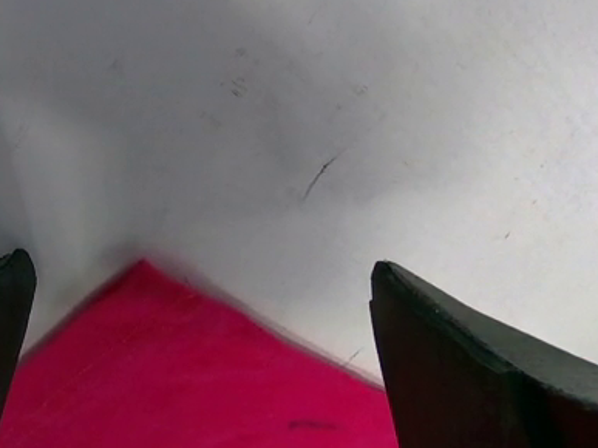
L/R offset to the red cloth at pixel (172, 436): 12 mm to the left.
